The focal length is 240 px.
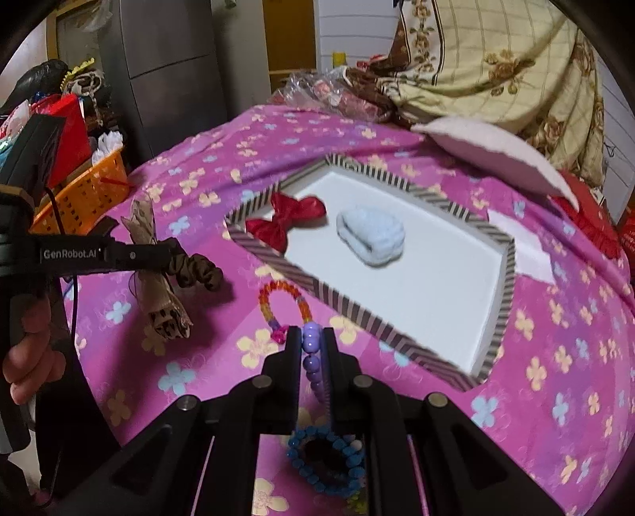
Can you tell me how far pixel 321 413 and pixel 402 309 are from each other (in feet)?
0.423

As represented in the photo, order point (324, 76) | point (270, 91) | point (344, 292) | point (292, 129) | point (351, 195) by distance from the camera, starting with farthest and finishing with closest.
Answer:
point (270, 91)
point (324, 76)
point (292, 129)
point (351, 195)
point (344, 292)

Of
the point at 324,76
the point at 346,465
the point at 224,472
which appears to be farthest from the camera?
the point at 324,76

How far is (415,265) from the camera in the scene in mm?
268

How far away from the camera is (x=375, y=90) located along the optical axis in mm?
672

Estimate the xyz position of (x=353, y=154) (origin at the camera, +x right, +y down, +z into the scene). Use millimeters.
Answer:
(97, -239, 448)

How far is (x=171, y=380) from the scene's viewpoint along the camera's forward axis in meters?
0.194

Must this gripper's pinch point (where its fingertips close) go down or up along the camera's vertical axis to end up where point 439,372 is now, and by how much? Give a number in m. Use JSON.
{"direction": "down", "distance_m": 0.052}

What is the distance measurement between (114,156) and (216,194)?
283 mm

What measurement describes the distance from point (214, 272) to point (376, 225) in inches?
6.97

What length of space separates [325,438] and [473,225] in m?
0.325

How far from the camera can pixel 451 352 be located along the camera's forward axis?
19.8cm

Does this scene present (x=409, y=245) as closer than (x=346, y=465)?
No

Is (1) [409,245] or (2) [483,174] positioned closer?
(1) [409,245]

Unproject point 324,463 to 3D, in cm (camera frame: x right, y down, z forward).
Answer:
(1.3, 14.2, 13.9)

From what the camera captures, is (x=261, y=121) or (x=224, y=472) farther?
(x=261, y=121)

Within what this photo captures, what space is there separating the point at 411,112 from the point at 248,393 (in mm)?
922

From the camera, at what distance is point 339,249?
0.946 feet

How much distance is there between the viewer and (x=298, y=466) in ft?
0.467

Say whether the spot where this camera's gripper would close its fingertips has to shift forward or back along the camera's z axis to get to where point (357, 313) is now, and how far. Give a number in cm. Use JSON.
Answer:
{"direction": "forward", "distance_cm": 7.9}

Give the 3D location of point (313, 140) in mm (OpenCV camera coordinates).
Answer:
(17, -321, 533)

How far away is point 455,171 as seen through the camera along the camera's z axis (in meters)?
0.425

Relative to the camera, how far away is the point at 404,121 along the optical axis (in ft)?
2.287

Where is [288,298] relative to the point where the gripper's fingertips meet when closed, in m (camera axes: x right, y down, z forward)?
(-0.020, -0.009, 0.122)

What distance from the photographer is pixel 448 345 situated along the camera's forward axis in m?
0.203

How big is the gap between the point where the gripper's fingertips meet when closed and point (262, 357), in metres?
0.102

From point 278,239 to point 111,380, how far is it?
0.264 meters
